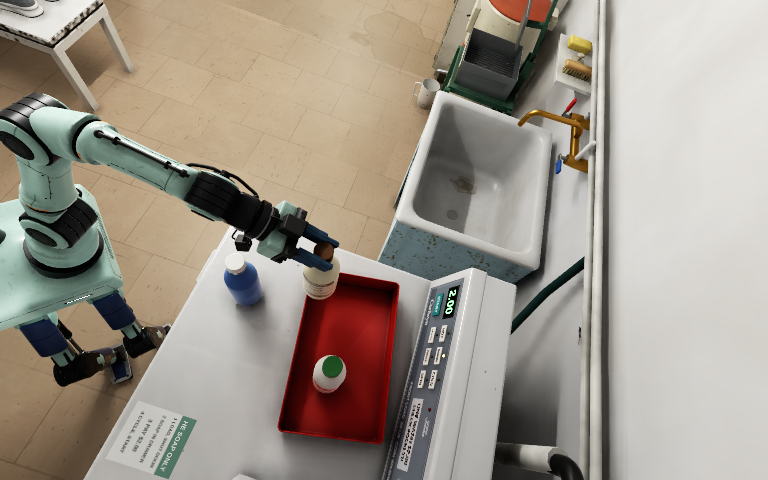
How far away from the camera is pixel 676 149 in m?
0.882

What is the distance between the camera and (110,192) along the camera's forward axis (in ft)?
6.375

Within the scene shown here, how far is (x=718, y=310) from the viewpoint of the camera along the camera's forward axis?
64.7cm

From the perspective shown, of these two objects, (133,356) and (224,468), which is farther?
(133,356)

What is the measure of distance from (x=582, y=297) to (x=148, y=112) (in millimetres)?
2396

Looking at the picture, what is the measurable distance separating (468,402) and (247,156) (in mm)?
1892

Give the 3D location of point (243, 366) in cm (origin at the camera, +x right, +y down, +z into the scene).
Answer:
(-32.0, 28.8, 86.6)

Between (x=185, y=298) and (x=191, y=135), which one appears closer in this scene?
(x=185, y=298)

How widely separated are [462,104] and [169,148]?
1.616 m

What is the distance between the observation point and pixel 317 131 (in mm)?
2363

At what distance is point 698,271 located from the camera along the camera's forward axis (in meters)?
0.712

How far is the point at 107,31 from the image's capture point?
2.046 metres

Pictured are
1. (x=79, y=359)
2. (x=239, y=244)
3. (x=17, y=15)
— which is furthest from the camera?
(x=17, y=15)

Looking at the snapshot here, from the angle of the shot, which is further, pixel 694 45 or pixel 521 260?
pixel 521 260

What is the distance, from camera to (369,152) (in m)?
2.368

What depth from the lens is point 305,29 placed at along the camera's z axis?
9.013 feet

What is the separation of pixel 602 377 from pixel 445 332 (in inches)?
14.50

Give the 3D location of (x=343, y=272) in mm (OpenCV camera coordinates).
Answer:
(-108, 86, 1010)

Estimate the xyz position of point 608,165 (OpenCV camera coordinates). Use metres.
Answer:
(0.674, -0.224, 1.142)

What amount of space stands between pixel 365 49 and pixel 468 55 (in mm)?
1275

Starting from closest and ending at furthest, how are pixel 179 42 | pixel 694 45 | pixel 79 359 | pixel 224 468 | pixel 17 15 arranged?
1. pixel 224 468
2. pixel 694 45
3. pixel 79 359
4. pixel 17 15
5. pixel 179 42

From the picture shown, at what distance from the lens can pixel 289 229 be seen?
631mm

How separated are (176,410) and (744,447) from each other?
0.989 metres
